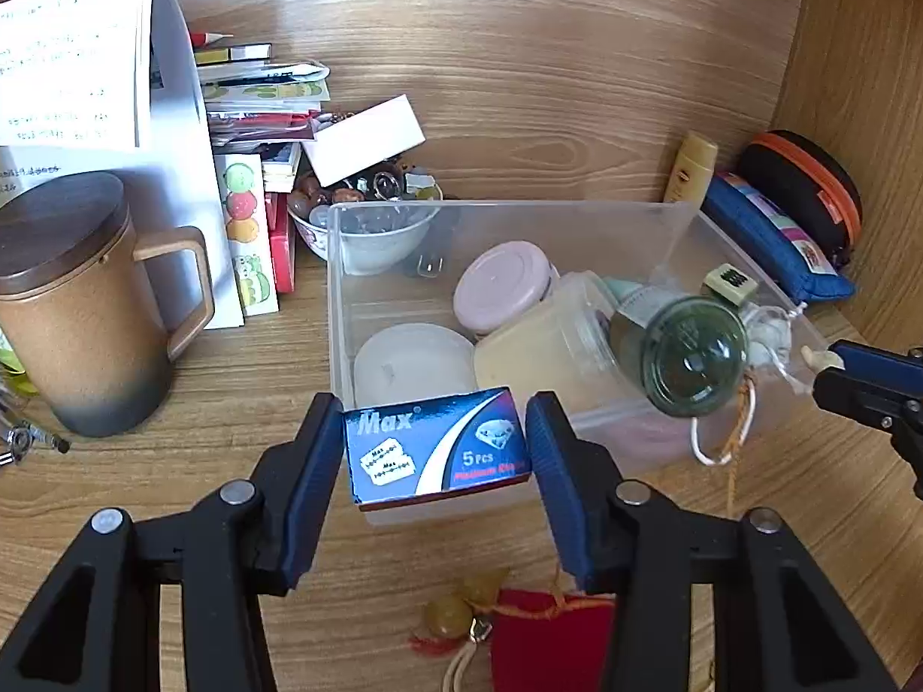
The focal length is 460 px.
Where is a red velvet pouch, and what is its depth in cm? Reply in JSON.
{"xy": [547, 652], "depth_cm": 12.9}
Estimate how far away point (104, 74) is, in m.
0.123
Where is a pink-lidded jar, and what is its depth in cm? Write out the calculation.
Position in the image: (502, 276)
Edge pixels: (456, 317), (544, 253)
Apparent size = sqrt((544 - 456)**2 + (317 - 253)**2) = 109 px
Actual size ~ 6.1 cm
Depth = focal length * actual size / apparent size = 460 * 6.1 / 109 = 25.7 cm
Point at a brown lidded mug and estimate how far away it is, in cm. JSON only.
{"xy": [77, 314], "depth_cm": 15.0}
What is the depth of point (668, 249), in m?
0.327
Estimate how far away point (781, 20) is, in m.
0.335
